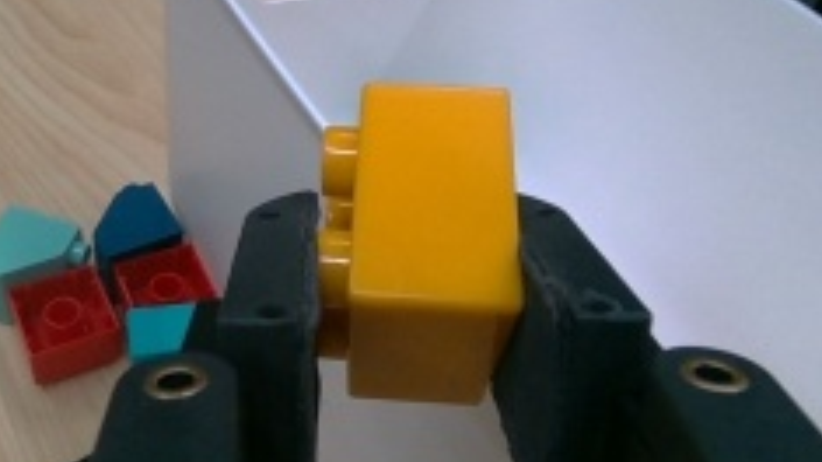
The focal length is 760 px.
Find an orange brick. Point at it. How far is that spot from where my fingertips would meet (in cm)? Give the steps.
Where the fingertips would meet: at (398, 243), depth ≈ 11.2 cm
Orange brick: at (435, 239), depth ≈ 9.0 cm
Forward = object depth − fingertip depth = 9.0 − 11.2 = -2.2 cm
Right of the fingertips ≈ 0.3 cm
Down from the fingertips ≈ -0.2 cm
Total distance = √(forward² + right² + down²) = √((-2.2)² + 0.3² + (-0.2)²) = 2.2 cm
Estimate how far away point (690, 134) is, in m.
0.29
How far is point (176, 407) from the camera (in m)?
0.07
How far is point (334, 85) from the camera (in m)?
0.36
